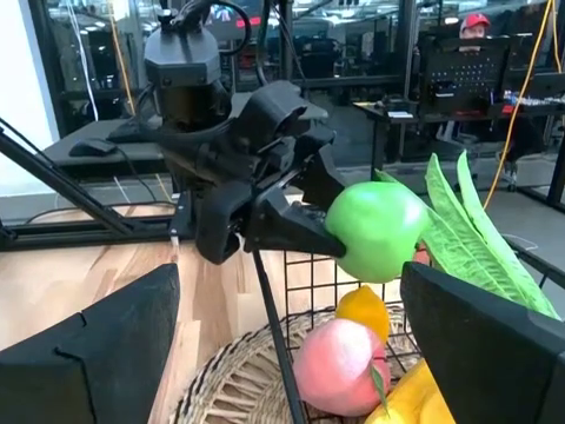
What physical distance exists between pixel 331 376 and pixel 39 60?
380.4 centimetres

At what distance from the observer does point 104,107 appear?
11.129 feet

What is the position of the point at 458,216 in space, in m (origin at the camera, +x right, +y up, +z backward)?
(0.140, -0.003, -0.312)

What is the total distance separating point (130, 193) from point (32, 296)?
0.485 meters

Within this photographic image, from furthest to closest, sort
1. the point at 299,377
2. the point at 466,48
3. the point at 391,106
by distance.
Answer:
the point at 391,106
the point at 466,48
the point at 299,377

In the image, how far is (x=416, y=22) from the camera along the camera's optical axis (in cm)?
334.1

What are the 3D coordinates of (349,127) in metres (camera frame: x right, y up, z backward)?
(0.607, 0.776, -3.550)

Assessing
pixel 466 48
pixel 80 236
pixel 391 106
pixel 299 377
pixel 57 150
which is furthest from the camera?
pixel 391 106

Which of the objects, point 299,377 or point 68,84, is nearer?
point 299,377

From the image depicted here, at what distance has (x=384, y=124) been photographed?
2.464 metres

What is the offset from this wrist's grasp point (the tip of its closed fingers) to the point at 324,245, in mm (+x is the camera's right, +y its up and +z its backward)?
(27, -7, -179)

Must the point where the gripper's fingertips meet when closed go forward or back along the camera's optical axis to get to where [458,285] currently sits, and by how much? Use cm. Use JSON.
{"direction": "back", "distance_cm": 2.0}

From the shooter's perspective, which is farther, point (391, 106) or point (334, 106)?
point (334, 106)

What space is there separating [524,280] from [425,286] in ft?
0.757

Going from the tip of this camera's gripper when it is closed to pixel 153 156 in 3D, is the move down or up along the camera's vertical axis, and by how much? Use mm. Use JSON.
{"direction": "up", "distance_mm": 159}

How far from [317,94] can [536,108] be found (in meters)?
1.750

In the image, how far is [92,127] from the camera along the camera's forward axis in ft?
4.143

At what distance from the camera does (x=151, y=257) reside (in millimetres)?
573

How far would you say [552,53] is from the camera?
2907 mm

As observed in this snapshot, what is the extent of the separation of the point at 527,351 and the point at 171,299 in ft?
0.245

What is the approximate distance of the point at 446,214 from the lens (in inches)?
12.48

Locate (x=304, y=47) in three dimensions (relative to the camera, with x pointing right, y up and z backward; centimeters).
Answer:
(18.9, 145.8, -338.3)

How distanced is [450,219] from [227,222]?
17.7cm

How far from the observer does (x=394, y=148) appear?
3.514 metres

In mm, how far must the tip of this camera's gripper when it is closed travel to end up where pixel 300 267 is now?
436

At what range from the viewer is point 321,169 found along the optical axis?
343mm
